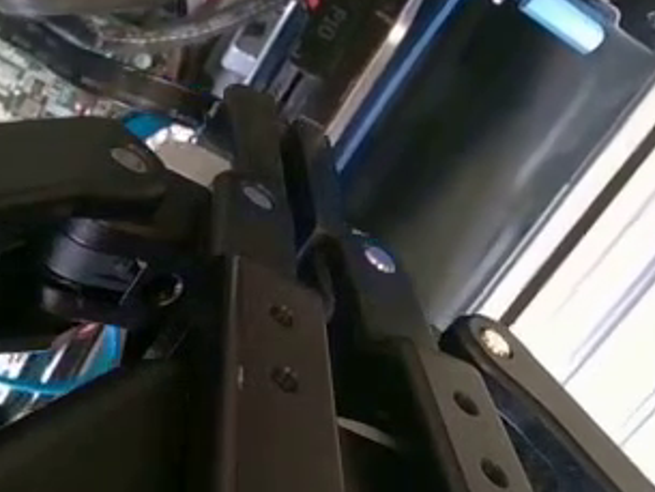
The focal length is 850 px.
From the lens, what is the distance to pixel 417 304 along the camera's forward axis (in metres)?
0.122

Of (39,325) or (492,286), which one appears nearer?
(39,325)

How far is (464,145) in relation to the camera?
268mm

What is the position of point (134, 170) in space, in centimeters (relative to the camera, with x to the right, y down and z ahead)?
(-2.5, -1.0, 10.9)

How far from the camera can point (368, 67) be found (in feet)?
0.608

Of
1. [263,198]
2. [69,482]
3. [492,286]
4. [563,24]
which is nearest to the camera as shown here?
[69,482]

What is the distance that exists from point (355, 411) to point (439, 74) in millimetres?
231

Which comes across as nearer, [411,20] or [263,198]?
[263,198]

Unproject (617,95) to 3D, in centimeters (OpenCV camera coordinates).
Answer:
(6.1, -3.2, 18.6)

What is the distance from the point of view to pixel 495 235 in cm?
20.7

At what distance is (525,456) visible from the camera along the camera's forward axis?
113 millimetres

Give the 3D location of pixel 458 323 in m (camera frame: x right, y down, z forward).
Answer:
(0.018, 0.011, 0.123)

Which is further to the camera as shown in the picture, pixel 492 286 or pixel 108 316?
pixel 492 286

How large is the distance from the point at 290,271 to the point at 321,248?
2.4 cm

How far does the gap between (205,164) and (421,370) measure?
51 mm

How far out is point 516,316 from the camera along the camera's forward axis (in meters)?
0.371

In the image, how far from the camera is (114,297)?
109 millimetres

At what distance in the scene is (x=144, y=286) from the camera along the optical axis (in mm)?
110

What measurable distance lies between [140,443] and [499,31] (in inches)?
9.60

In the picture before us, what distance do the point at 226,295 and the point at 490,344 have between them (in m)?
0.044

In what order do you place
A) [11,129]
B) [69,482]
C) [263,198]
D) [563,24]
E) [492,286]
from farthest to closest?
[492,286] > [563,24] > [263,198] > [11,129] > [69,482]

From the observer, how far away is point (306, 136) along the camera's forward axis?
0.501 feet
